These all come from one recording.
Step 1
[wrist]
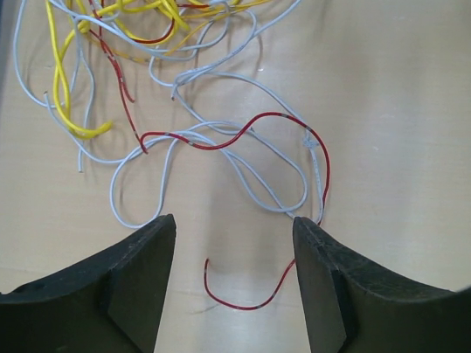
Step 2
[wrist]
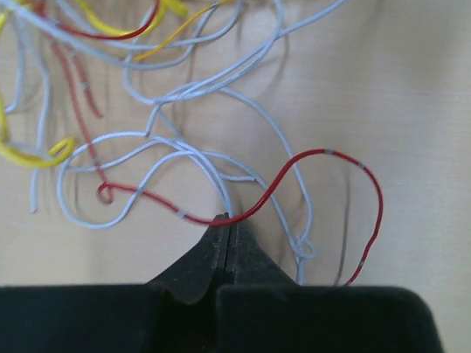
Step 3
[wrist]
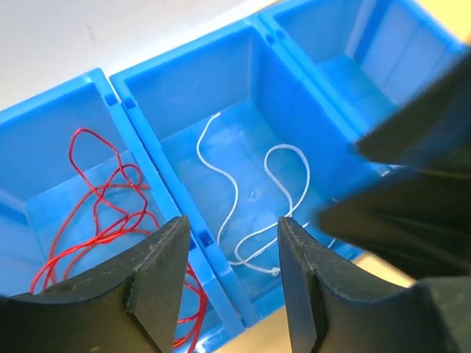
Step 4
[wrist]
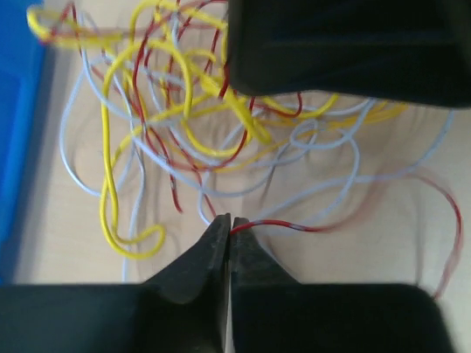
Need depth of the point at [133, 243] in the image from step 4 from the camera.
I'd estimate 187 mm.
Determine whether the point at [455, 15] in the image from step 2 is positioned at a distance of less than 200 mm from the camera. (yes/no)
yes
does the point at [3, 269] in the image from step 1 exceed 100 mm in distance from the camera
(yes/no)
yes
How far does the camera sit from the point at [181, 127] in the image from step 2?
Somewhere near 154 mm.
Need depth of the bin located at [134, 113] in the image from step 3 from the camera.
286 mm from the camera.
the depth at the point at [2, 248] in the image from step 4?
The camera is 215 mm from the point at [2, 248] in the image from step 4.
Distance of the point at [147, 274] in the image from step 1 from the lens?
Estimated at 110 mm.
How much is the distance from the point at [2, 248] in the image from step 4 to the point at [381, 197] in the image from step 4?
224 mm or so.
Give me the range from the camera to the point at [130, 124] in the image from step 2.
Depth: 158 mm.
